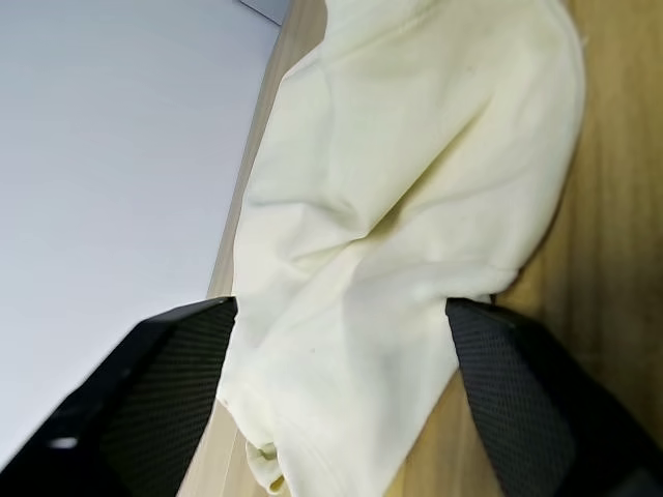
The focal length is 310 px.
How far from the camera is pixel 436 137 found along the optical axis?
0.361 ft

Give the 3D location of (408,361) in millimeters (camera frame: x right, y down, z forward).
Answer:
(24, 31, 106)

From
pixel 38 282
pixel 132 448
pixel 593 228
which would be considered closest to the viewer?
pixel 132 448

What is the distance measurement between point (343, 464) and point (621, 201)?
121 millimetres

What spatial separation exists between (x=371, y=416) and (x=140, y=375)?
8.0 cm

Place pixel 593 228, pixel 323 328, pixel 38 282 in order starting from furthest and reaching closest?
1. pixel 38 282
2. pixel 323 328
3. pixel 593 228

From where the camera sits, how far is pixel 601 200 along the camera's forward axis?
0.281 feet

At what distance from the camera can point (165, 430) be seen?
0.06m

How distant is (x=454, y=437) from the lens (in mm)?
104

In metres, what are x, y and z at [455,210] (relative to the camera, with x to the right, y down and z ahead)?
(0.038, -0.019, 0.101)

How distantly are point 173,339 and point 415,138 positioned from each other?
0.334 ft

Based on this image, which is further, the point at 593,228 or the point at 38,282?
the point at 38,282

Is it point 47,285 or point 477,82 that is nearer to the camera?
point 477,82

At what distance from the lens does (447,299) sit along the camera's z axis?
9.8cm

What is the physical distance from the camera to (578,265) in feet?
0.29

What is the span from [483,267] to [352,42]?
102mm

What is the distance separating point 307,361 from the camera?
138 mm

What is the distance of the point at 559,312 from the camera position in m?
0.09

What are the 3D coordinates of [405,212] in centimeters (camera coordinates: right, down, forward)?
(2.7, -2.2, 12.1)

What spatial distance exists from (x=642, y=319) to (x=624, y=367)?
0.01 meters

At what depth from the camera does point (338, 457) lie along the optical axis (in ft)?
0.39

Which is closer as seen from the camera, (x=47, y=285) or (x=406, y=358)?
(x=406, y=358)

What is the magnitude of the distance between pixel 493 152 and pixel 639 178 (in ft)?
0.12
